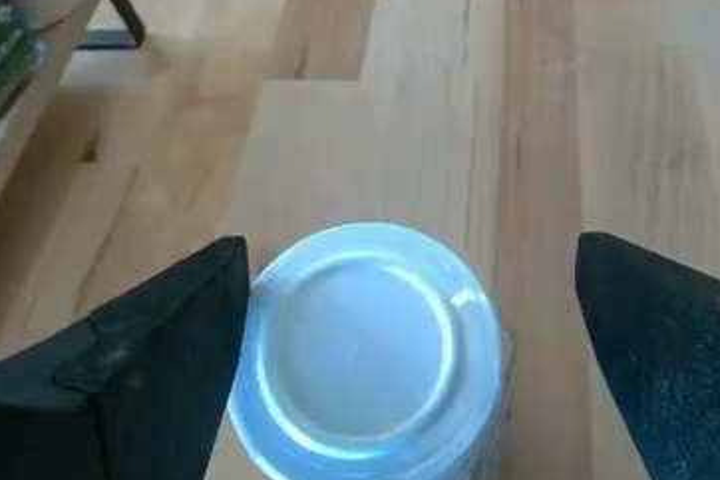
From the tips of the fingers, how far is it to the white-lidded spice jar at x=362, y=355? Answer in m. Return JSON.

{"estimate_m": 0.018}

